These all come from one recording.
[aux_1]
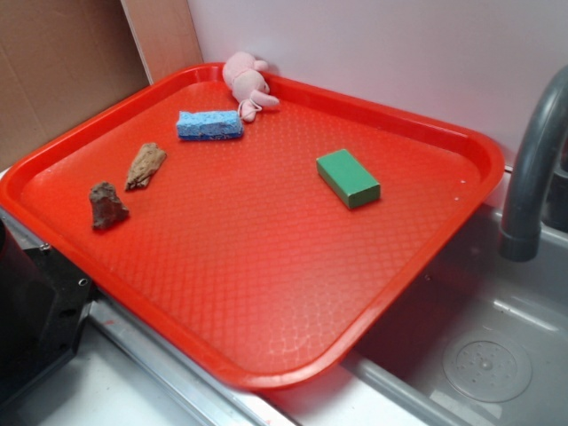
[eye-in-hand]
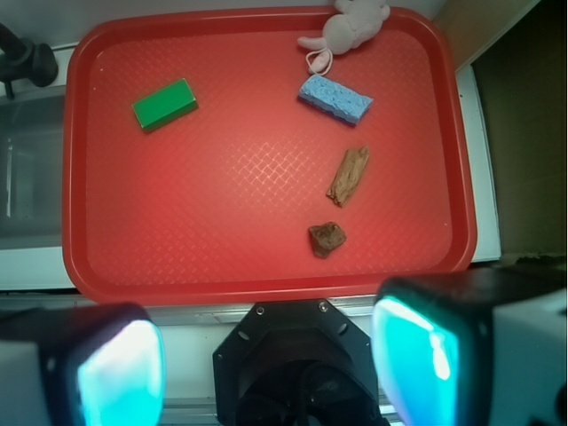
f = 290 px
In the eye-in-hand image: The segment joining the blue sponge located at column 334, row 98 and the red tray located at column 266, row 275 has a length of 190 mm.
